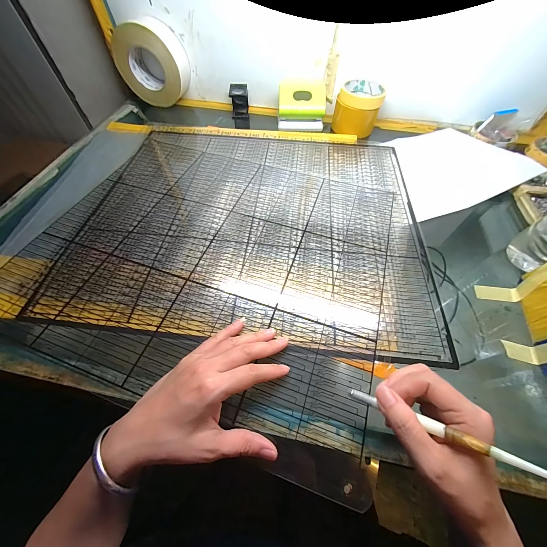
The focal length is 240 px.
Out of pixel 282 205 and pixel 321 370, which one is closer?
pixel 321 370

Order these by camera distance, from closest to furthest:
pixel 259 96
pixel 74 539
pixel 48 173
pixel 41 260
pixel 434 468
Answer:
pixel 434 468 < pixel 74 539 < pixel 41 260 < pixel 48 173 < pixel 259 96

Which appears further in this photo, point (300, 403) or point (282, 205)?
point (282, 205)

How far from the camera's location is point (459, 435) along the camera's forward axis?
0.171 m

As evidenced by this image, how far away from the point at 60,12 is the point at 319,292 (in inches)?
35.97

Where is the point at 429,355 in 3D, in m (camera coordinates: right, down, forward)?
(0.173, 0.091, 0.264)

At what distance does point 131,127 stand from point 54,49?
39.2 cm

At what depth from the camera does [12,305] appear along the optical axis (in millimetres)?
293

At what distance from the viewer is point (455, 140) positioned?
0.506 metres

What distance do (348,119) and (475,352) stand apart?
524 mm

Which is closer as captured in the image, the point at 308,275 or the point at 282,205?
the point at 308,275

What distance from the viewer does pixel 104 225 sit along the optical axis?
14.28 inches

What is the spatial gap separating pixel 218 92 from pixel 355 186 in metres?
0.434

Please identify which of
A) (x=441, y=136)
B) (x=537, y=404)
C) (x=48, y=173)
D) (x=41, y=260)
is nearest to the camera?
(x=41, y=260)

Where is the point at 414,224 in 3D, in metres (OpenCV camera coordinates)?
(0.223, -0.078, 0.373)

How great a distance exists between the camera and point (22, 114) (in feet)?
2.787

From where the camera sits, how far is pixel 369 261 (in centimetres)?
33.2

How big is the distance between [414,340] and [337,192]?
264 mm

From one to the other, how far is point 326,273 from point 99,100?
934mm

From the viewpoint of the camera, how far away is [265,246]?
0.343 metres

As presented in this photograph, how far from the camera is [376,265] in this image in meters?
0.329

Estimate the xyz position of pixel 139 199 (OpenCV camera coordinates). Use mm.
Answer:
(-224, -124, 398)

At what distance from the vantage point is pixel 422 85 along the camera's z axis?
51.3 centimetres
